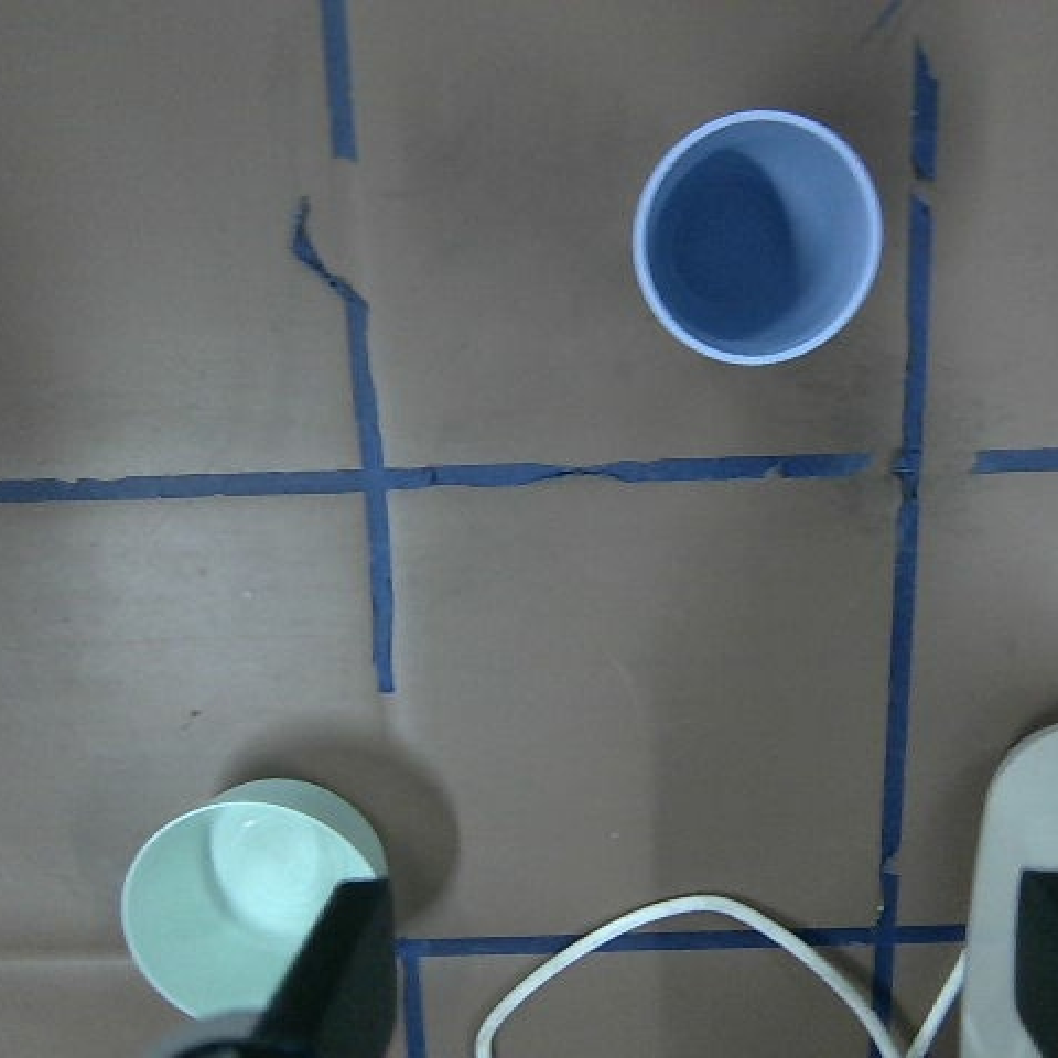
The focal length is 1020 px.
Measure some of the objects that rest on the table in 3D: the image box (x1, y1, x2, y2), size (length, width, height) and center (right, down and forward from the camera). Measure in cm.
1. light blue cup: [633, 110, 882, 366], [7.8, 7.8, 9.7], [7.9, -10.6, 37.1] cm

